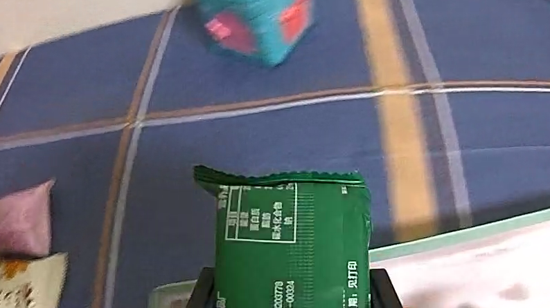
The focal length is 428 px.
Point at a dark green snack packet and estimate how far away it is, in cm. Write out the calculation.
Location: (288, 302)
Edges: (214, 306), (370, 306)
Size in the image = 370 - 214 = 156 px
Actual size ~ 3.9 cm
Distance from the camera = focal length * actual size / size in the image = 428 * 3.9 / 156 = 10.7 cm
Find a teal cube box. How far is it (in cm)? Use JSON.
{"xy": [253, 5], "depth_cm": 29.3}
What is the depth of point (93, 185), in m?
0.310
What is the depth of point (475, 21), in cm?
34.9
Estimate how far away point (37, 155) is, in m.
0.339
